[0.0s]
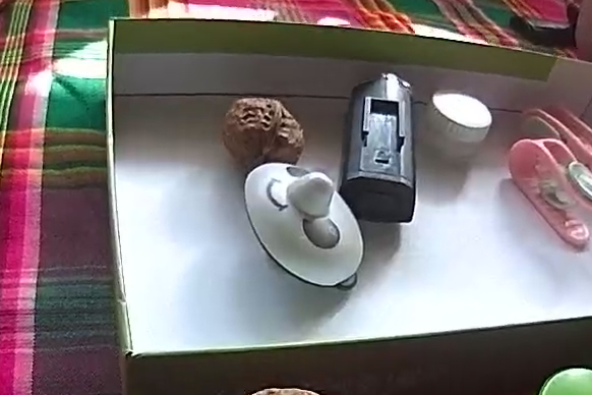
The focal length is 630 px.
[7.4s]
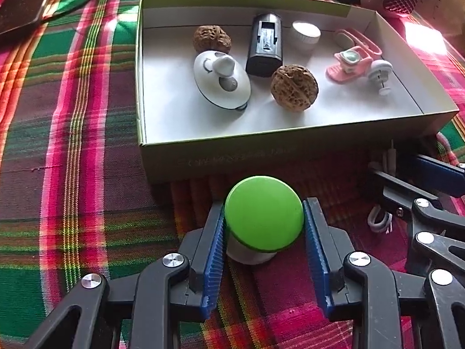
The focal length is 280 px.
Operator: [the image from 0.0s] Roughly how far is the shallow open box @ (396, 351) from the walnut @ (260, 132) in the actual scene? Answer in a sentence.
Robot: The shallow open box @ (396, 351) and the walnut @ (260, 132) are 9.4 centimeters apart.
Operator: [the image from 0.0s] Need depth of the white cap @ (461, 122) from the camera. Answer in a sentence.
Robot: The picture puts the white cap @ (461, 122) at a depth of 23.7 centimeters.
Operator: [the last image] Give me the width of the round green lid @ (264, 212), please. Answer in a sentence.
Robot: Edge to edge, the round green lid @ (264, 212) spans 3.2 centimeters.
